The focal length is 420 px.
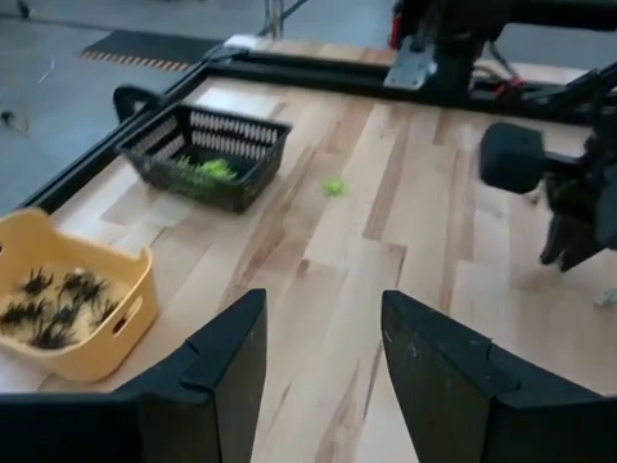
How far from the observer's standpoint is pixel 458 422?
2.72 inches

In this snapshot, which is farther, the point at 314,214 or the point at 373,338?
the point at 314,214

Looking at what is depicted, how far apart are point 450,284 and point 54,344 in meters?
0.320

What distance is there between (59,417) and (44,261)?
1.280 ft

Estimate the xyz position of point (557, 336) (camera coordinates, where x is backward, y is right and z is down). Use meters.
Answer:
(-0.320, 0.187, 0.079)

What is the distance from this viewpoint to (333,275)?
1.193 ft

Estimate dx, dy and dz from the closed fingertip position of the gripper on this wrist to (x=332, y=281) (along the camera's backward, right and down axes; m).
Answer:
(-0.250, 0.015, 0.022)

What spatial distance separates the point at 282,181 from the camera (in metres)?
0.461

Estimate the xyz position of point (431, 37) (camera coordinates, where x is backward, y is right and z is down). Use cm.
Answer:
(-54.1, 15.6, -24.8)

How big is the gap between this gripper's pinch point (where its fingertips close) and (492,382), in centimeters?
5.3

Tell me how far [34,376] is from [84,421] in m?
0.332

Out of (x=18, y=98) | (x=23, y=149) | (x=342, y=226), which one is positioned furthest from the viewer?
(x=18, y=98)

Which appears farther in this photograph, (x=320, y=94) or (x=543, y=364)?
(x=320, y=94)

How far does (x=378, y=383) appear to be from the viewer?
0.962ft

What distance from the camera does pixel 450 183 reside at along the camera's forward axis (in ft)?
1.493

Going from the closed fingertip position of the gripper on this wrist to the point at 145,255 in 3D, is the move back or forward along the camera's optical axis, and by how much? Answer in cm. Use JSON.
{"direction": "forward", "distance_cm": 19.9}

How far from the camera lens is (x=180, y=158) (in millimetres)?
491

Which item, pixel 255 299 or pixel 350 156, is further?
pixel 350 156

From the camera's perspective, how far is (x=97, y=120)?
230.2 cm

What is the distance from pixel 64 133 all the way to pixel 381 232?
7.698 feet

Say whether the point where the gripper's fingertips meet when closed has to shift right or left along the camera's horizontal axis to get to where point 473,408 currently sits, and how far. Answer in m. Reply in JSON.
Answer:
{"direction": "right", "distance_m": 0.021}

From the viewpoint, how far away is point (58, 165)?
6.532 ft

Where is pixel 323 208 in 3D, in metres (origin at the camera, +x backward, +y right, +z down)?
(-0.428, 0.014, -0.023)

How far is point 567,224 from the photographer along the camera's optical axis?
0.321 metres

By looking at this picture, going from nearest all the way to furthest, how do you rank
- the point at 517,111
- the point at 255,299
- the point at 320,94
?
1. the point at 255,299
2. the point at 517,111
3. the point at 320,94

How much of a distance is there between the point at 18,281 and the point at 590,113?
2.125 ft

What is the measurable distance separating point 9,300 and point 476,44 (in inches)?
22.89
